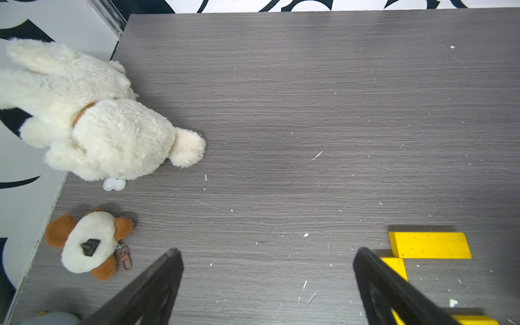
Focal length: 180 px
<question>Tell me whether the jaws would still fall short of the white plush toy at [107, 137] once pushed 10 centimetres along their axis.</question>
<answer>Yes</answer>
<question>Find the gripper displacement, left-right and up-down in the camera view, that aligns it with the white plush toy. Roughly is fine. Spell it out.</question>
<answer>Left nineteen centimetres, up one centimetre</answer>
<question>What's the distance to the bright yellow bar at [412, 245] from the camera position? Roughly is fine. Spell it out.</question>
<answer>Twenty-four centimetres</answer>
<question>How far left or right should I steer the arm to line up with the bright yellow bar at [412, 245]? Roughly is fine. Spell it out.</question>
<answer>Right twenty centimetres</answer>
